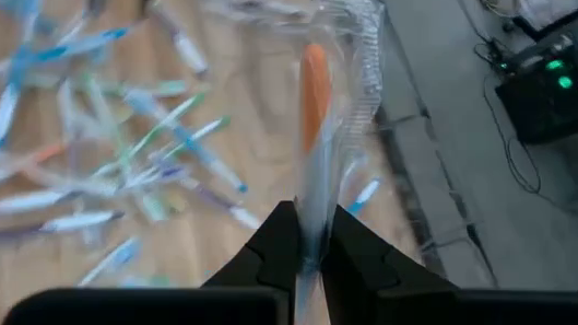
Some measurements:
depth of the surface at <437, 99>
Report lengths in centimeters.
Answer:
236.1 centimeters
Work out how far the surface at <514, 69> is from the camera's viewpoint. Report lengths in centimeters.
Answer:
280.3 centimeters
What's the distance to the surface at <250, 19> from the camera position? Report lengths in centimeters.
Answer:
55.6 centimeters
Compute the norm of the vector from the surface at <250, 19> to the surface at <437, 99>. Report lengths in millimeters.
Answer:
2088 millimeters
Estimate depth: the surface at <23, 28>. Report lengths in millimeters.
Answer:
374 millimeters
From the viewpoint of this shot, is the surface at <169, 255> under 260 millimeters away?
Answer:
no
